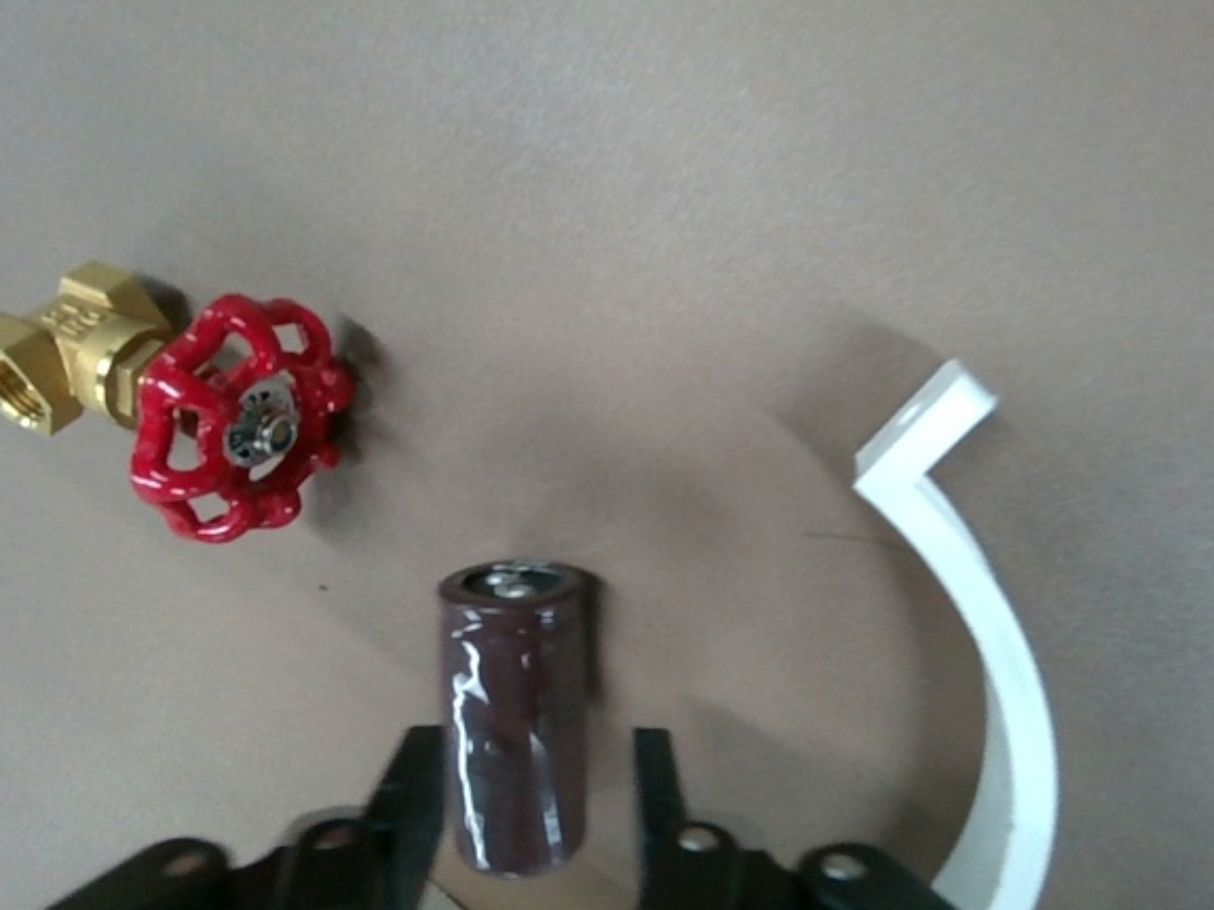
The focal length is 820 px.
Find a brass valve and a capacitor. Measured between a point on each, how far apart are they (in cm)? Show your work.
Brass valve: pixel (220, 412), depth ≈ 14.8 cm
Capacitor: pixel (520, 714), depth ≈ 16.1 cm
Difference across the image ≈ 7.9 cm
Depth difference = 16.1 − 14.8 = 1.3 cm
Total distance = √(difference across the image² + depth difference²) = √(7.9² + 1.3²) = 8.0 cm
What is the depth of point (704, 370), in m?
0.17
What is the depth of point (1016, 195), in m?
0.14
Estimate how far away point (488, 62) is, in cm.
16.4
